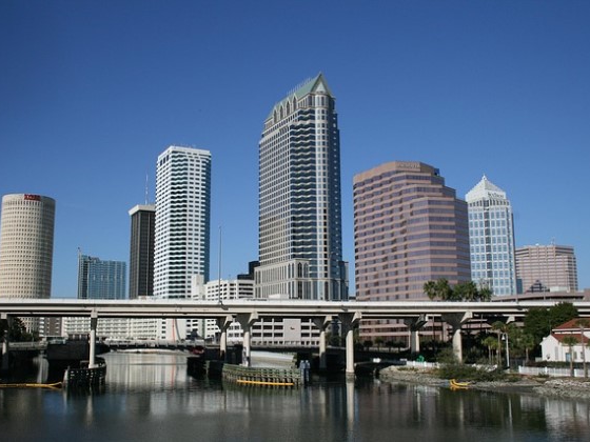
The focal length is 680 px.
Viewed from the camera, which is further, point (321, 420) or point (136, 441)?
point (321, 420)

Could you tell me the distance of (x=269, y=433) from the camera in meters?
69.5

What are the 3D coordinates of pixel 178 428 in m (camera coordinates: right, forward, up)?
(-12.48, 72.75, -22.33)

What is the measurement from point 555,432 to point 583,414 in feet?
45.2

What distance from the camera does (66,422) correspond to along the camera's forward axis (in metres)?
76.1

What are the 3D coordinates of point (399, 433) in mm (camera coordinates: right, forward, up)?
(10594, 68844, -21489)

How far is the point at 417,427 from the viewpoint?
2837 inches

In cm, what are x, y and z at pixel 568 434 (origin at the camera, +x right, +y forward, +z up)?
(2665, 6656, -2083)

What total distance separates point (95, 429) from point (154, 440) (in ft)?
31.9

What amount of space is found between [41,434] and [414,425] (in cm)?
3883

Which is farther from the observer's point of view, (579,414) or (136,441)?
(579,414)

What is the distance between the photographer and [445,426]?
238 feet

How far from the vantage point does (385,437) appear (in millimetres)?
66389

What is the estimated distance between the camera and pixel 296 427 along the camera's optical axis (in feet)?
239

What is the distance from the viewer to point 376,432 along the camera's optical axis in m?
69.7

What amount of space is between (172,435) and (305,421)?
16257mm

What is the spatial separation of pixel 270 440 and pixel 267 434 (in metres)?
3.69

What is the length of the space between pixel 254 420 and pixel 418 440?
2152 centimetres

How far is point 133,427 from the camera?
241 ft

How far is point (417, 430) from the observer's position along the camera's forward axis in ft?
230
